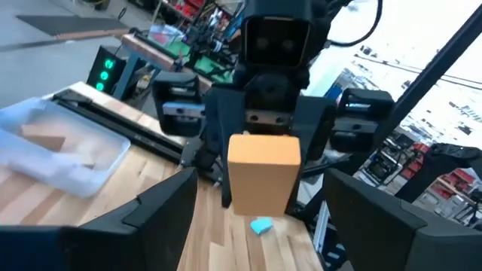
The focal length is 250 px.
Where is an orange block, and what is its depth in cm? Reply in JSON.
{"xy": [263, 155], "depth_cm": 11.1}
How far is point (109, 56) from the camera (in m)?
2.140
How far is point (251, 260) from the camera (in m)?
0.496
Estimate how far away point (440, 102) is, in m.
2.713
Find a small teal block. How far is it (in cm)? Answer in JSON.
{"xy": [261, 224], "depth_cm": 59.4}
